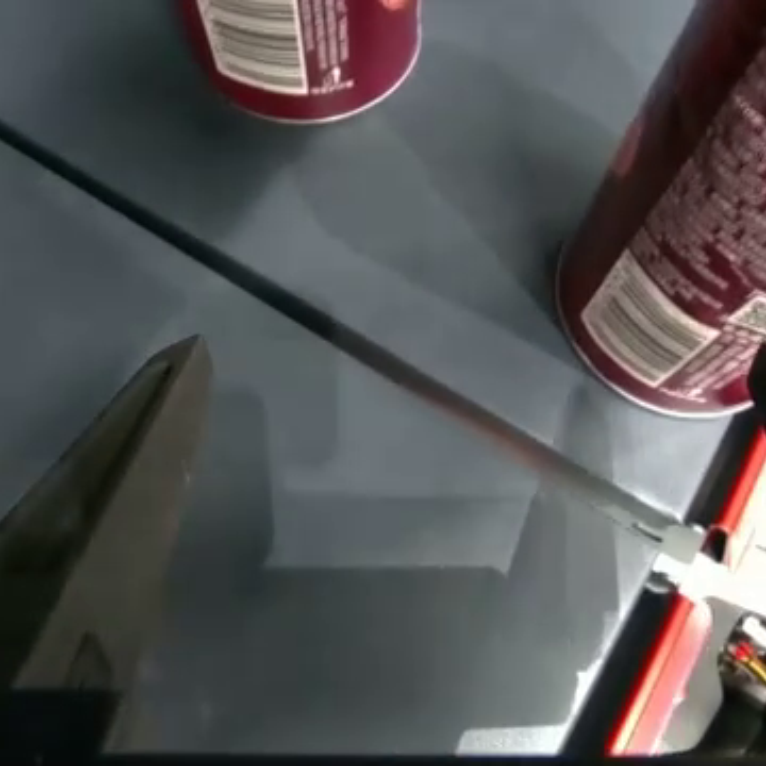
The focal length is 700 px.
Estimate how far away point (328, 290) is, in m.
0.183
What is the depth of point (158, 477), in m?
0.103
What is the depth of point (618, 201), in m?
0.141
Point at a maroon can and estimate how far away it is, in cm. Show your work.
Location: (309, 60)
Edges: (203, 61), (413, 61)
Size in the image = 413 − 203 = 210 px
True size ≈ 5.7 cm
Depth = focal length × true size / size in the image = 700 × 5.7 / 210 = 19.0 cm
